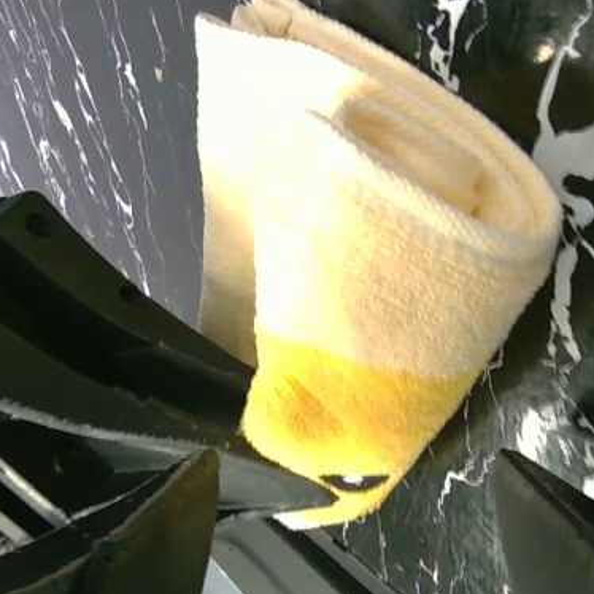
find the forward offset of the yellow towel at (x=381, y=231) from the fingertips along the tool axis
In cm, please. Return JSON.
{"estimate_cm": 1.0}

